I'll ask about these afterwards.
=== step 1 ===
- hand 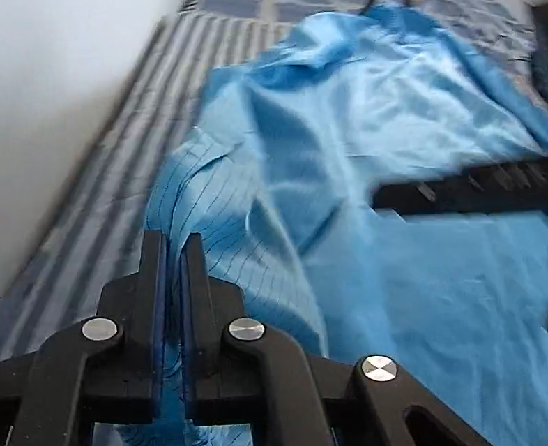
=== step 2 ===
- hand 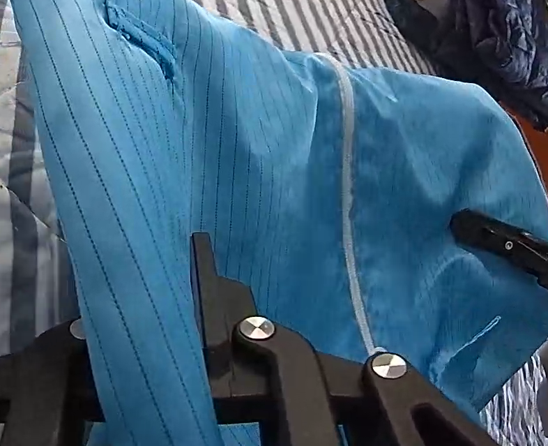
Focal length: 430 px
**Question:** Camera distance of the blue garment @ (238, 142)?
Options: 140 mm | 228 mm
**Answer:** 140 mm

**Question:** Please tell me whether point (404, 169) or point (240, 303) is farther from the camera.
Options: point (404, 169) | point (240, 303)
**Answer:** point (404, 169)

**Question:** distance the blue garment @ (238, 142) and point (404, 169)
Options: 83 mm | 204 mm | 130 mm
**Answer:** 83 mm

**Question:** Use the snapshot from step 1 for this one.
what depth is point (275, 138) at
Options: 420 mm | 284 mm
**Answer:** 420 mm

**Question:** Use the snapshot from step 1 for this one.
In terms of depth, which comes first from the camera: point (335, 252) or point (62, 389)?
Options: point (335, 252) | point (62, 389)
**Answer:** point (62, 389)

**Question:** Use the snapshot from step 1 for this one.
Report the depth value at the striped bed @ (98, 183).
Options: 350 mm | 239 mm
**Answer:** 350 mm

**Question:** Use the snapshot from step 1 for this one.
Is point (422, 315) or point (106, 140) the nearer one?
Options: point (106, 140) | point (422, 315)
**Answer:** point (422, 315)

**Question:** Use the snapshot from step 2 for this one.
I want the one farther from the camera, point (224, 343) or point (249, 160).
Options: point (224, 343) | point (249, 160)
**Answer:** point (249, 160)

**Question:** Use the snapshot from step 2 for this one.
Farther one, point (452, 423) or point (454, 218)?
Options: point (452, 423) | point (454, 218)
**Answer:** point (454, 218)

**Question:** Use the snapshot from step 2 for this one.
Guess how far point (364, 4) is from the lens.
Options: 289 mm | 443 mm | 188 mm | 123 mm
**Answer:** 443 mm

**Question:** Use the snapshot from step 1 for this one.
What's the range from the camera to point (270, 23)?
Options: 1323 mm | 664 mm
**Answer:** 664 mm

